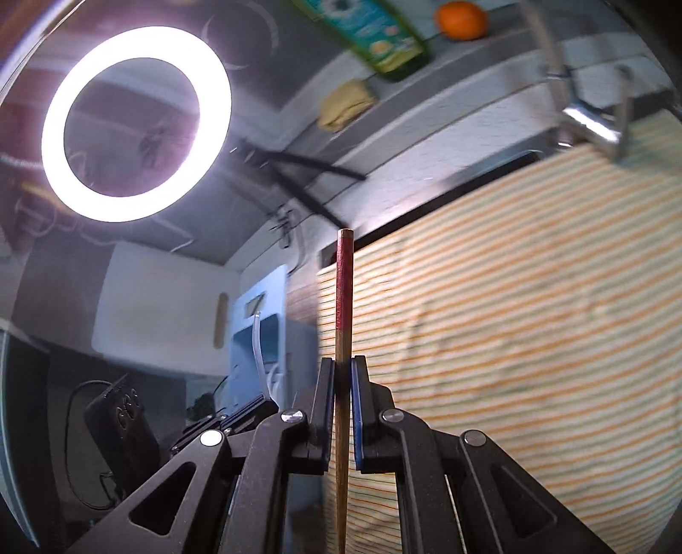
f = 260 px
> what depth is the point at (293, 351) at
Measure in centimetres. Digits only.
29.4
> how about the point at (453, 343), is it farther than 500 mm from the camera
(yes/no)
No
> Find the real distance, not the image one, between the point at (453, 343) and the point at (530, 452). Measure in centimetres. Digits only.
11.6
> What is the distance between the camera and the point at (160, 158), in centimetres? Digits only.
27.6
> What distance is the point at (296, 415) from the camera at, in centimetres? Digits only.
8.0
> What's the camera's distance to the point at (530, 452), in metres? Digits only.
0.133
